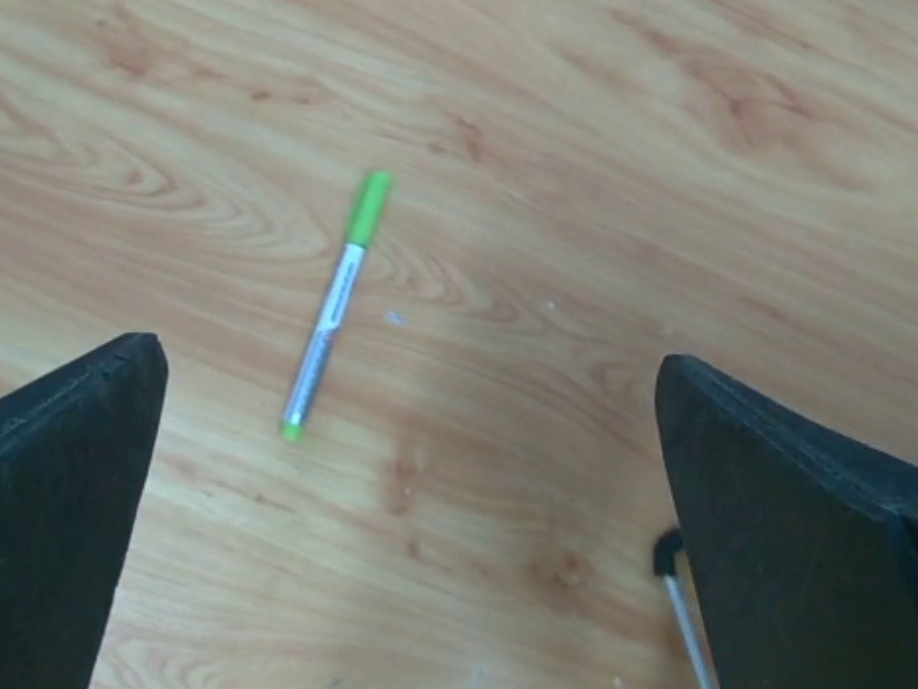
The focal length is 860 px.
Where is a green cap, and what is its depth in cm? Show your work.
Position in the image: (368, 202)
Edges: (356, 244), (380, 171)
Apparent span = sqrt((380 - 356)^2 + (244 - 171)^2) = 77 px
Real span ≈ 4.0 cm
Depth = focal length * real span / apparent span = 860 * 4.0 / 77 = 44.7 cm
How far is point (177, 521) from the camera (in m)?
0.393
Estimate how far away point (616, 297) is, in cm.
45.1
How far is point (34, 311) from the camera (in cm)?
40.7
